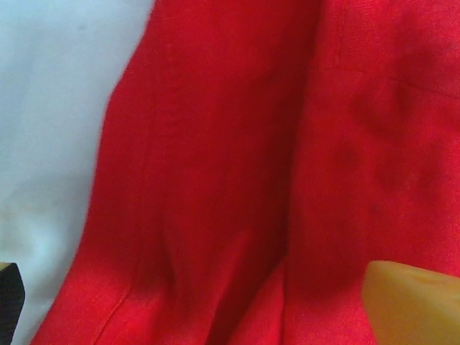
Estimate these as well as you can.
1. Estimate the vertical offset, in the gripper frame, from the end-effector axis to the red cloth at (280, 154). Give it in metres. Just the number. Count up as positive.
0.029
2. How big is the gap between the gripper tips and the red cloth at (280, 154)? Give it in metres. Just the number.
0.044
